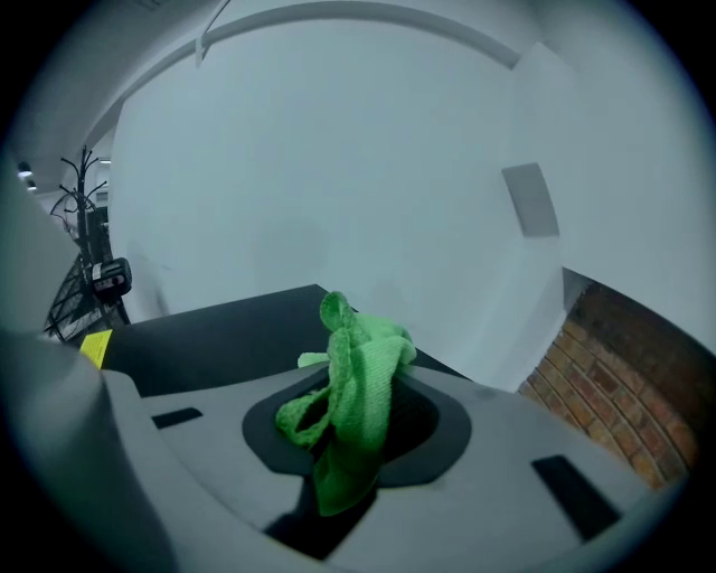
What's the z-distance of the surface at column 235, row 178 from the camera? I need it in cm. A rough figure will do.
Roughly 32 cm from the viewpoint.

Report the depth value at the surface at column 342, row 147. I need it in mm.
Roughly 332 mm from the viewpoint.

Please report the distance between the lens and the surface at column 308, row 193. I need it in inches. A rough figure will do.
The surface at column 308, row 193 sits about 14 in away.

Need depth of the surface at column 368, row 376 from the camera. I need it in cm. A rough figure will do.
Roughly 8 cm from the viewpoint.

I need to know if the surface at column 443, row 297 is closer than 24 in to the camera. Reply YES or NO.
YES.

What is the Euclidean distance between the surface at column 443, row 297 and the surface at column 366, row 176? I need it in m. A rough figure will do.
About 0.39 m apart.

